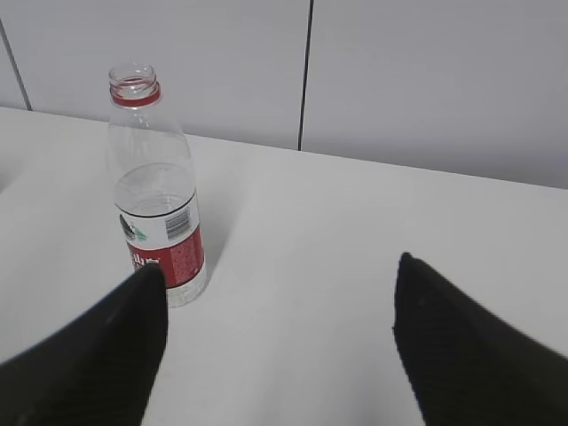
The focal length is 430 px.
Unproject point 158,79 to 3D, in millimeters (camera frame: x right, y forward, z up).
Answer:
(-174, 597, 160)

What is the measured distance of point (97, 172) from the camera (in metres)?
0.561

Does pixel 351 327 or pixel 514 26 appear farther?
pixel 514 26

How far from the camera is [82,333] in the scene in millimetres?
83

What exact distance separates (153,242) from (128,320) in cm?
26.3

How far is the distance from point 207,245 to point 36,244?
0.179 m

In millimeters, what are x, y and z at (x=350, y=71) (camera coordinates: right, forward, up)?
(80, 541, 156)

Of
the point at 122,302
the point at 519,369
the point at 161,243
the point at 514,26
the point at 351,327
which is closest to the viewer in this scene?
the point at 519,369

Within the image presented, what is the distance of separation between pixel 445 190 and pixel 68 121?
0.543 meters

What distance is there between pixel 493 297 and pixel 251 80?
1.253 ft

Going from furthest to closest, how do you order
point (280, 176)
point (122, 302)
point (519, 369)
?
point (280, 176) → point (122, 302) → point (519, 369)

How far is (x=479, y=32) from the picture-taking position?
485 mm

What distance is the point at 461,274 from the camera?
460mm

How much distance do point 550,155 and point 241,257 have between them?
1.392 feet

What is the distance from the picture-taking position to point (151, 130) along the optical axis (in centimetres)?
30.0

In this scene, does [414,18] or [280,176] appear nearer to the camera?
[414,18]

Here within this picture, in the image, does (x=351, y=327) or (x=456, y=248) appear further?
(x=456, y=248)

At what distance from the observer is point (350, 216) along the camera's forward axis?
0.520m

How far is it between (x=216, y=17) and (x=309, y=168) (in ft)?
0.722

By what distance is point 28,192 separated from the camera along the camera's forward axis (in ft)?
1.731

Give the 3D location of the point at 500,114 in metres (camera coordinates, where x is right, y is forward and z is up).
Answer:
(0.266, 0.545, 0.103)

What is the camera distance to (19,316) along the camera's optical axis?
40.0 centimetres

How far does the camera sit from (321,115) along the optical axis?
0.588 meters
